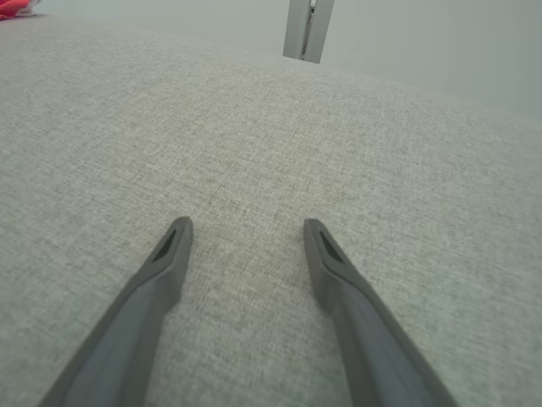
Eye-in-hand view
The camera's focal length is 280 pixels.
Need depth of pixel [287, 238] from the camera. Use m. 0.10 m
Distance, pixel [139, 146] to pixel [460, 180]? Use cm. 16 cm
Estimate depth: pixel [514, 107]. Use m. 0.51 m
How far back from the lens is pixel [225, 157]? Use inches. 5 in
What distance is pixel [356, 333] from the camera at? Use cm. 7 cm
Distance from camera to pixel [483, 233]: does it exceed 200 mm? No
